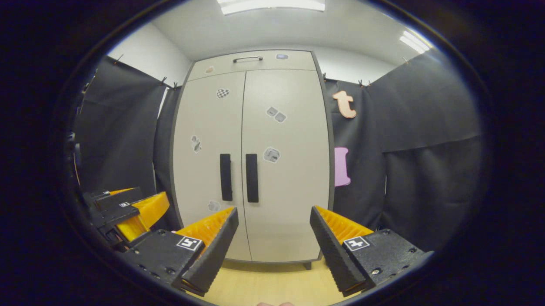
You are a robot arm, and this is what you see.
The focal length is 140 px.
How far back from the lens is the spot at pixel (197,186)? Answer: 38.8 centimetres
Where along the depth axis is the spot at pixel (333,143), counting from the camera? Answer: 38.9 centimetres
Give a pixel on the tall beige double-door shoe cabinet, and its distance along the optical axis in centimetres. Answer: (254,126), 40.1 centimetres
